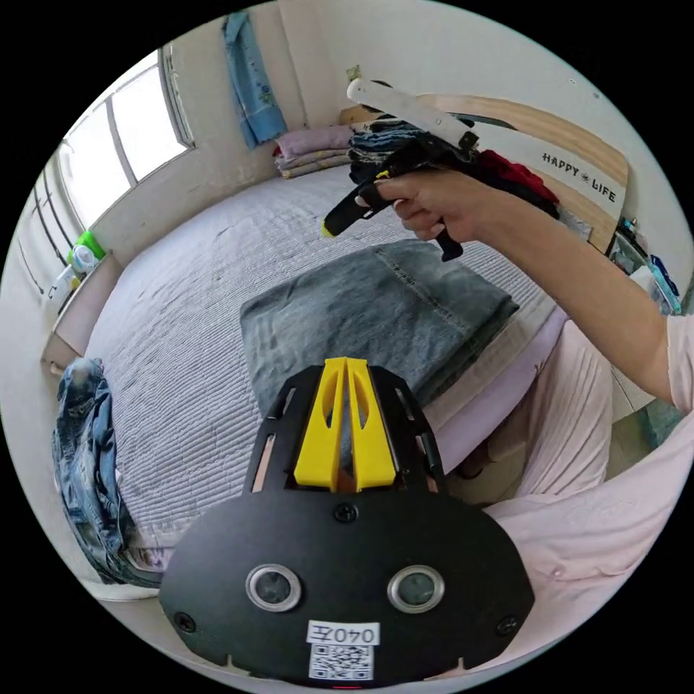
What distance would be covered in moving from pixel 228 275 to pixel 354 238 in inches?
14.81

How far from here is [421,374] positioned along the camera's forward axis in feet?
0.728

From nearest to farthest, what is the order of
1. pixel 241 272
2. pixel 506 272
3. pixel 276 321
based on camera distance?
pixel 276 321 → pixel 506 272 → pixel 241 272

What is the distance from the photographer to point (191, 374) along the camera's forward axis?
1.045 feet

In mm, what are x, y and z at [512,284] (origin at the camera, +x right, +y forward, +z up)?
(354, 344, 149)

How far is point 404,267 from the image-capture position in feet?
0.989

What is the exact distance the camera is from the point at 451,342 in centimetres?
22.9

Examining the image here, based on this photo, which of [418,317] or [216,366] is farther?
[216,366]

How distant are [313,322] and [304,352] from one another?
0.046 m

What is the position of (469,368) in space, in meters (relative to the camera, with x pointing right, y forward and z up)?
(0.174, 0.267, -0.022)

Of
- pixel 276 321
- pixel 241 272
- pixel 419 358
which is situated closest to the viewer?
pixel 419 358

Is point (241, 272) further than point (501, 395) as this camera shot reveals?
Yes

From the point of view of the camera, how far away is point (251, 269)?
0.493m

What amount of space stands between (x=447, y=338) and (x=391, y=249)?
7.55 inches

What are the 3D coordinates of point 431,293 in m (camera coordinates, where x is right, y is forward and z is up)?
(0.116, 0.271, 0.085)

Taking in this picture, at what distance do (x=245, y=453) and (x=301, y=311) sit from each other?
0.220 m

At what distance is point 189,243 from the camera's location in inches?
32.37

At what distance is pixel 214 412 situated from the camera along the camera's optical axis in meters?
0.269

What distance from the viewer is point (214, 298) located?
1.472ft

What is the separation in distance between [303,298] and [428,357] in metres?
0.202

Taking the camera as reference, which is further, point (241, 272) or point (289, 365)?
point (241, 272)

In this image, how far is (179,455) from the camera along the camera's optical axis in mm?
235

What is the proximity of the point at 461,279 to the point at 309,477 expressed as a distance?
33.0 centimetres
